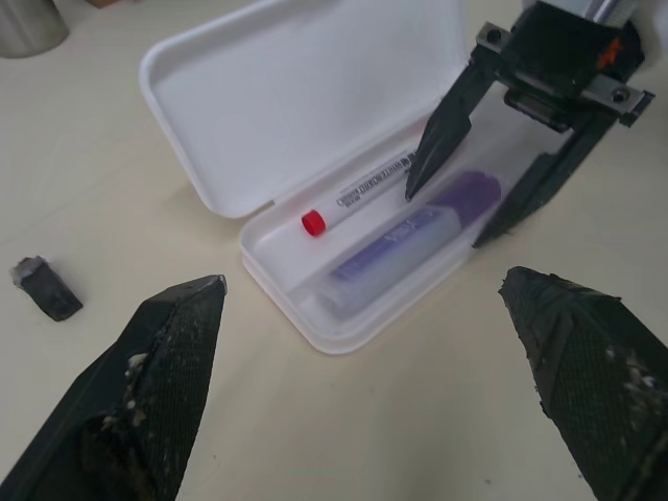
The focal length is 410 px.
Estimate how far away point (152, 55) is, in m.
0.176
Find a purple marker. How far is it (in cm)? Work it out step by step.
Position in the image: (372, 271)
Opposite edges: (327, 305), (494, 179)
Span in the image = sqrt((494 - 327)^2 + (305 - 179)^2) = 209 px
True span: about 11.5 cm
Depth = focal length * true span / span in the image = 410 * 11.5 / 209 = 22.6 cm
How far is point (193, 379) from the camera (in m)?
0.078
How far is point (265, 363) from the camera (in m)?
0.193
